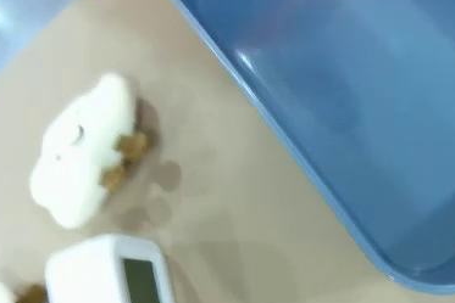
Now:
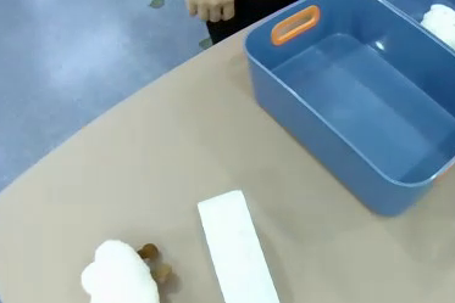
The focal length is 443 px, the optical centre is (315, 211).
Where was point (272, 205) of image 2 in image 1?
[206, 230]
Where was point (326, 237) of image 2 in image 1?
[291, 302]
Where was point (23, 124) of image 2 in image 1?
hidden
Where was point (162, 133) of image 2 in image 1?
[65, 94]
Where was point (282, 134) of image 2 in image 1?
[238, 91]
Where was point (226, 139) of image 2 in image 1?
[148, 102]
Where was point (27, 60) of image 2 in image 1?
out of view
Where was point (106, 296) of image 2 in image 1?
out of view
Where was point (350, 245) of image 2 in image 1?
out of view
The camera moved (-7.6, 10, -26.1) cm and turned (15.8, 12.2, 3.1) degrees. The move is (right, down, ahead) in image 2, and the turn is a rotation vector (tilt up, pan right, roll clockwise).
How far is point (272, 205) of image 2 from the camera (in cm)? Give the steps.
Same point in image 1: (206, 230)
Lens distortion: small
With the camera's turn undone = (206, 230) rotated by (-15.8, -12.2, -3.1) degrees = (93, 374)
Parallax in x = 93 - 272 = -179 px
Pixels from centre = 93 - 315 = -222 px
Depth = (focal length * move right - pixels from centre * move ahead) / parallax = (443 * (-7.6) - (-222) * (-26.1)) / (-179) = (-3366.8 - 5794.2) / (-179) = -9161 / (-179) = 51.2 cm
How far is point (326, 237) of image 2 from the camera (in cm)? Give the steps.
Same point in image 1: (291, 302)
Lens distortion: small
With the camera's turn undone = (291, 302) rotated by (-15.8, -12.2, -3.1) degrees = (195, 452)
Parallax in y = 452 - 237 = 215 px
Pixels from centre = 452 - 211 = 241 px
Depth = (focal length * move down - pixels from centre * move ahead) / parallax = (443 * 10 - 241 * (-26.1)) / 215 = (4430 - (-6290.1)) / 215 = 10720.1 / 215 = 49.9 cm
